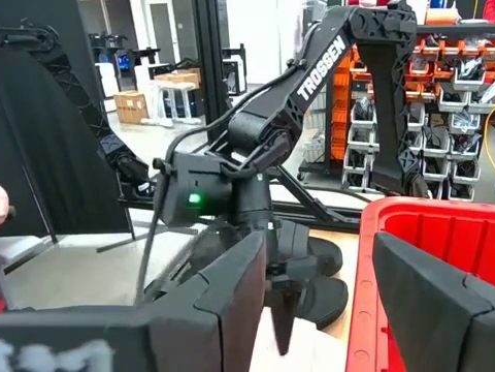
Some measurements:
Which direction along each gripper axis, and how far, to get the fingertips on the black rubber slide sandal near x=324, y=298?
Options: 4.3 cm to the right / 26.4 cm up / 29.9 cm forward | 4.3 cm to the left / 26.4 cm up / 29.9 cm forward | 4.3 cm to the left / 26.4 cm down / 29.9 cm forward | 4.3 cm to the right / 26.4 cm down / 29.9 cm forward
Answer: 4.3 cm to the right / 26.4 cm down / 29.9 cm forward
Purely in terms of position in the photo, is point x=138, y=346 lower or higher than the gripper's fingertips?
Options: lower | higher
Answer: lower
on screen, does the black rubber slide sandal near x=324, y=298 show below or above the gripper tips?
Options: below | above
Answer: below
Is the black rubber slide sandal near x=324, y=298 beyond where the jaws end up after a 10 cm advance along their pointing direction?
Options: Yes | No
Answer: Yes
